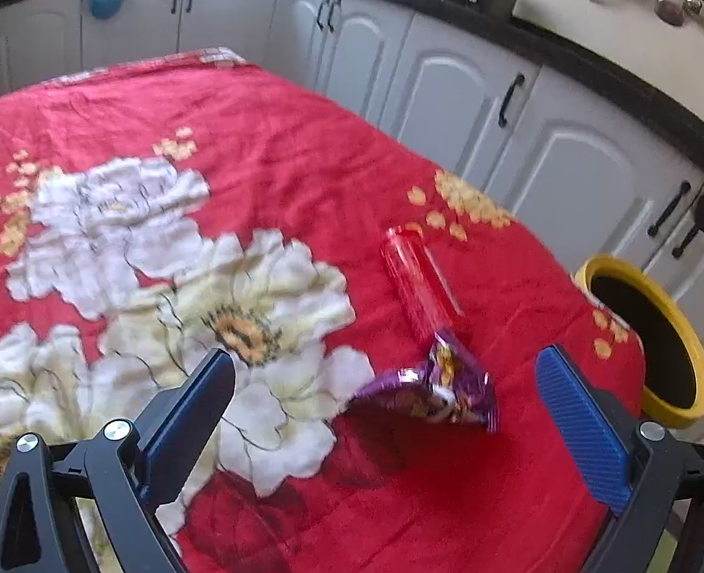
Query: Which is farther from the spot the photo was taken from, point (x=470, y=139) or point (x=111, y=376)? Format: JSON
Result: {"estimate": "point (x=470, y=139)"}
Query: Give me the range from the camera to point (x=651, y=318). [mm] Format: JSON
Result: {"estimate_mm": 441}
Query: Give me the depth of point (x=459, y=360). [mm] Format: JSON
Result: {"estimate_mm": 186}
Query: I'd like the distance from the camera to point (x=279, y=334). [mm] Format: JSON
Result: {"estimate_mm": 202}
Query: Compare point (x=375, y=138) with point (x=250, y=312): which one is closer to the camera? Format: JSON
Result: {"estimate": "point (x=250, y=312)"}
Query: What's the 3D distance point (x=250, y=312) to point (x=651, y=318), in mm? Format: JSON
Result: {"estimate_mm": 576}
